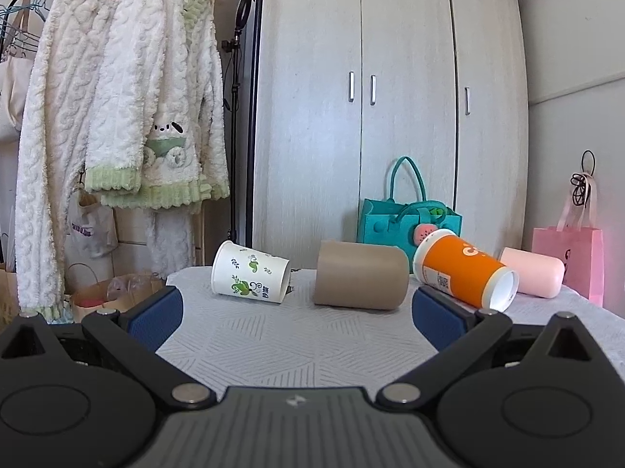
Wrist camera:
Give the horizontal direction the orange paper cup located at (447, 263) has to move in to be centred in the image.
(A) left
(B) right
-> (A) left
Toward the orange paper cup located at (447, 263): must the white paper cup located at (242, 272) shift left or right in the frame?
(A) right
(B) left
-> (A) right
Does the width of the white paper cup located at (242, 272) fall short of 8.3 centimeters?
(A) No
(B) Yes
-> (B) Yes
